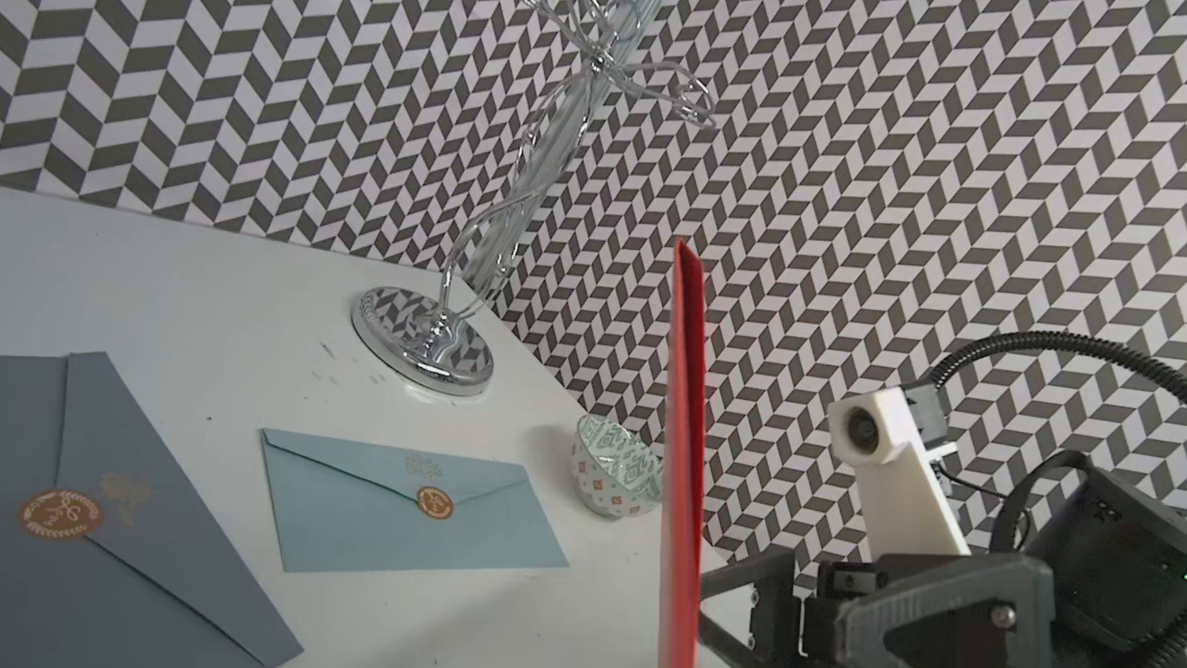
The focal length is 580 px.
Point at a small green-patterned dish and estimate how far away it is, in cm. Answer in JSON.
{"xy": [600, 455], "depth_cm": 60.6}
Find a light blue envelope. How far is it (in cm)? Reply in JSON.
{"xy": [351, 520], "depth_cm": 38.5}
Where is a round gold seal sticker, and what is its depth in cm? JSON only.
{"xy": [432, 499], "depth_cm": 44.7}
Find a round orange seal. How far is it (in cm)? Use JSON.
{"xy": [62, 514], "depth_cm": 28.1}
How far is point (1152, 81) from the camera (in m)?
0.576
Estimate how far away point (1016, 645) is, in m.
0.195
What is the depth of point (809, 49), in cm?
70.2
